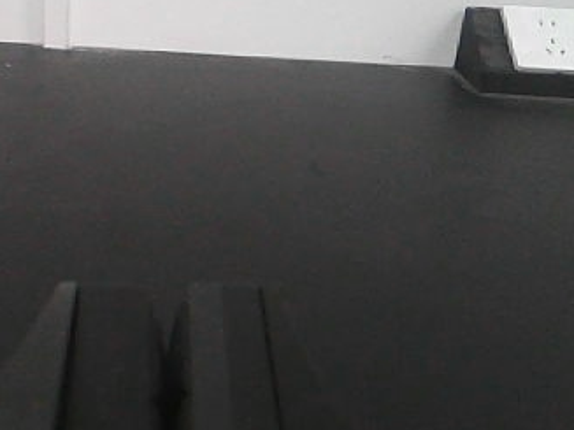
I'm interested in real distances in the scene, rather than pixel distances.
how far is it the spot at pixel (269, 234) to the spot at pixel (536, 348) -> That's roughly 16.8cm.
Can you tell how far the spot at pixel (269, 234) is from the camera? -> 55.5cm.
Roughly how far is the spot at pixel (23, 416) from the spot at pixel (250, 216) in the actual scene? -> My estimate is 48.7cm.
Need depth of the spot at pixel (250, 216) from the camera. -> Approximately 57.3cm.
